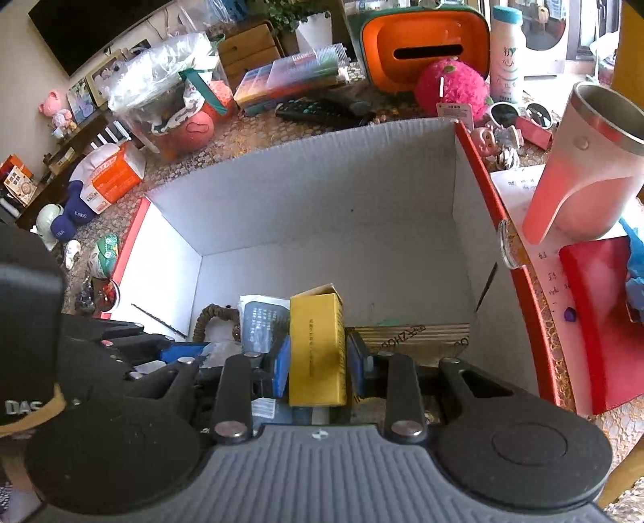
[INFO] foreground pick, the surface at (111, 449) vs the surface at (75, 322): The surface at (111, 449).
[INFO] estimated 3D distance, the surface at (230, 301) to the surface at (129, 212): 0.323 m.
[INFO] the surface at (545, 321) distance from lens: 0.192 m.
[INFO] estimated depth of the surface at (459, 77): 0.274 m.
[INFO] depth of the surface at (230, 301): 0.289 m.
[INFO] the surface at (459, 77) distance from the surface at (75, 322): 0.437 m.
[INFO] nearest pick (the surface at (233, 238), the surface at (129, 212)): The surface at (233, 238).
